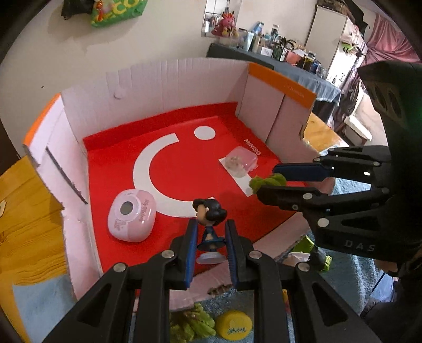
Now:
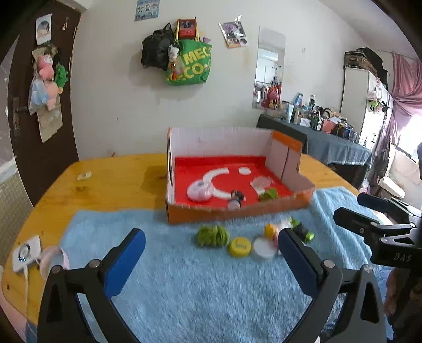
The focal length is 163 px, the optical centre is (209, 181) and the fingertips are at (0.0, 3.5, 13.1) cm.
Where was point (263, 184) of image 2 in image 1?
[244, 163]
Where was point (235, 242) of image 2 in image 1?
[226, 325]
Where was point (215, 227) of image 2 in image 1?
[187, 327]
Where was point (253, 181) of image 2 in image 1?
[225, 159]
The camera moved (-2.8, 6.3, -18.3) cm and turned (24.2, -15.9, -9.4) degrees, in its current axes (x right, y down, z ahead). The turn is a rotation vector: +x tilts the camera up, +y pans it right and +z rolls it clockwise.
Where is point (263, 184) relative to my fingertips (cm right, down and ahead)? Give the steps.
Match in image 1: (244, 163)
Lens distortion: small
With the camera's turn undone = (244, 163) rotated by (-24.2, 15.9, 9.4) degrees = (297, 247)
Parallax in y = 247 − 184 = 63 px
Pixels from centre = 247 − 181 = 66 px
Depth = (focal length × move down − pixels from centre × move ahead) / parallax = (163 × 6.3 − 66 × (-18.3)) / 63 = (1026.9 − (-1207.8)) / 63 = 2234.7 / 63 = 35.5 cm
Right of the camera ≈ 12.1 cm
Down from the camera ≈ 0.6 cm
From the fingertips = (right, down, depth) − fingertips = (12.1, 0.6, 35.5) − (0.0, 3.5, 13.1) = (12.1, -2.9, 22.4) cm
Is that point where the fingertips would close? no
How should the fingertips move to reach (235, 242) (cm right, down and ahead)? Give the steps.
Match in image 1: (226, 325)
Lens distortion: too large to triangulate
Depth ≈ 21.9 cm
Right of the camera ≈ 3.6 cm
Down from the camera ≈ 8.7 cm
From the fingertips = (right, down, depth) − fingertips = (3.6, 8.7, 21.9) − (0.0, 3.5, 13.1) = (3.6, 5.2, 8.8) cm
Is that point where the fingertips would close? no
